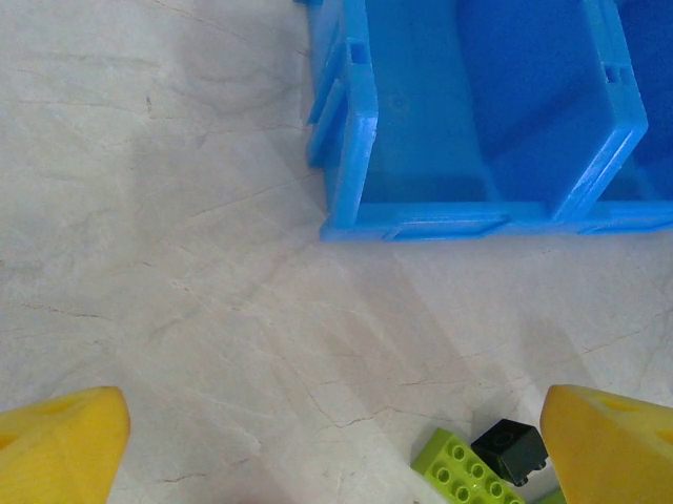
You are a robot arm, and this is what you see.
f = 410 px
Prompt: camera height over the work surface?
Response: roughly 26.2 centimetres

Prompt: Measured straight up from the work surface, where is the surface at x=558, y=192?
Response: roughly 6.5 centimetres

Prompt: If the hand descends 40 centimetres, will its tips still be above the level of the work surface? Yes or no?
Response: no

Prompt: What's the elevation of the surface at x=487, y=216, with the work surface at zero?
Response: roughly 4.9 centimetres

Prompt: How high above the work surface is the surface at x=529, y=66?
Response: roughly 6.5 centimetres

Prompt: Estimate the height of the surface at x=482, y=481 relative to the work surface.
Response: roughly 2.0 centimetres

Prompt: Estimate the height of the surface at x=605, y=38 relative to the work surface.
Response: roughly 11.3 centimetres

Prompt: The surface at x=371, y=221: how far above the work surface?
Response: roughly 5.3 centimetres

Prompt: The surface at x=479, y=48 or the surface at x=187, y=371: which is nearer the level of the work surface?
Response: the surface at x=187, y=371

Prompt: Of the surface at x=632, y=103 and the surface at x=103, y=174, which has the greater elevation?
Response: the surface at x=632, y=103

